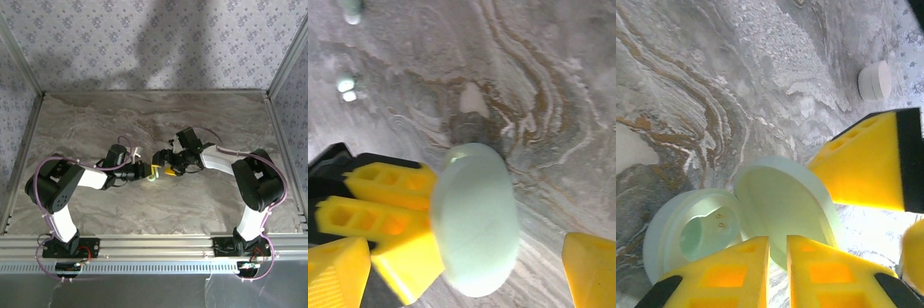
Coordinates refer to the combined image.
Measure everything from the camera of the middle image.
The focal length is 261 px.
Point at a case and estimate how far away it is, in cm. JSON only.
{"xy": [475, 218], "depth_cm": 10.4}
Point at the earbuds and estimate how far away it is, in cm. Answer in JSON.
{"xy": [346, 89], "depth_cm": 25.0}
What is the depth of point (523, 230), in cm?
13.9
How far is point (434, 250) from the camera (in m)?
0.109
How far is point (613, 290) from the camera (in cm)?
6.5
